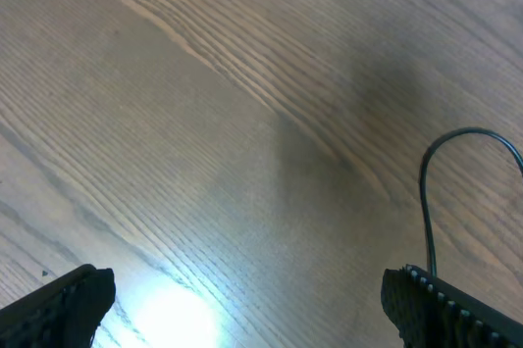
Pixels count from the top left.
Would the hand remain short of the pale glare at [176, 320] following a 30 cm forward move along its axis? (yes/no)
No

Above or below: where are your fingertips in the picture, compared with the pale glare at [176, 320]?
Above

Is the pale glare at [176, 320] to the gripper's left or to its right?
left

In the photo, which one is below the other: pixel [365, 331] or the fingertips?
Pixel [365, 331]

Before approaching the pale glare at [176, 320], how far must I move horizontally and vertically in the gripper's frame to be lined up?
Left by 6.8 cm, down by 18.1 cm

